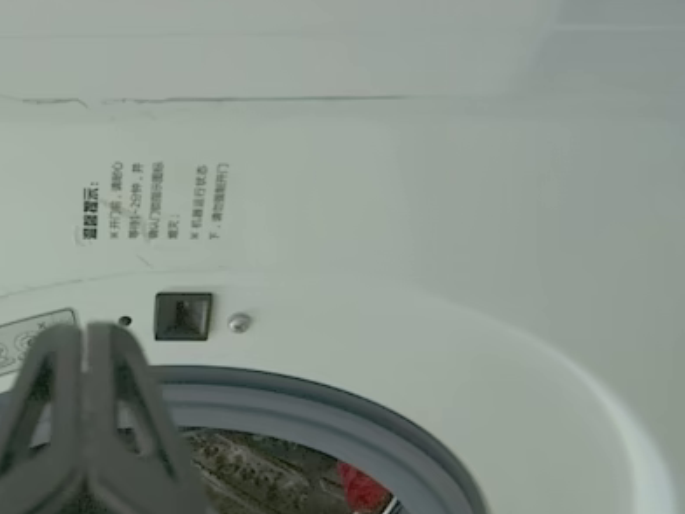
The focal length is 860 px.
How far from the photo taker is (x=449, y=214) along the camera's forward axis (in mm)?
312

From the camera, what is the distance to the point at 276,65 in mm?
293

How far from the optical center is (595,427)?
42.6 cm

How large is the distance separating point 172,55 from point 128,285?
0.09 meters

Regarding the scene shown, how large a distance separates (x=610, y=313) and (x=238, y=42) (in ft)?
0.56

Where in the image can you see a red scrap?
(357, 483)

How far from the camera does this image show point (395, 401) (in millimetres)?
393

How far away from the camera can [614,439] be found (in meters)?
0.43

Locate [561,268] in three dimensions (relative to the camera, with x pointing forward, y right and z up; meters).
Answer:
(0.338, 0.073, -0.004)

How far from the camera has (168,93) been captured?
26.6 centimetres

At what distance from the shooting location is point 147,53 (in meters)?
0.29

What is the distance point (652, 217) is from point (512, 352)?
0.08m

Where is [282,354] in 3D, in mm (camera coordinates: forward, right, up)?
(361, -24, -39)

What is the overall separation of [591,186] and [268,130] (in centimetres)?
11.1

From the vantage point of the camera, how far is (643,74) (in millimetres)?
318
